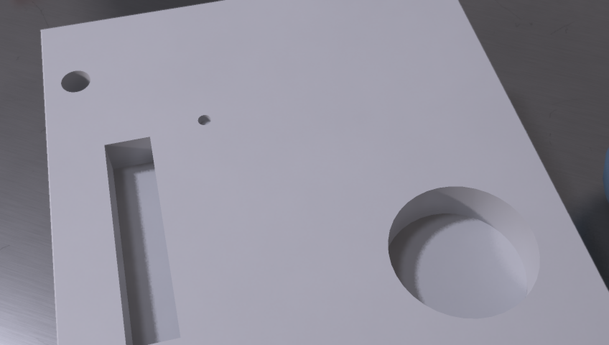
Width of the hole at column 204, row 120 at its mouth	0.2 inches
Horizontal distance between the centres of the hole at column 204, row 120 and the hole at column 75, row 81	2.0 inches
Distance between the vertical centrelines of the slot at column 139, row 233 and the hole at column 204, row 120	1.9 inches
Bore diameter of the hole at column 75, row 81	0.4 inches
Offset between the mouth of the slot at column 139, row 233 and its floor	0.6 inches
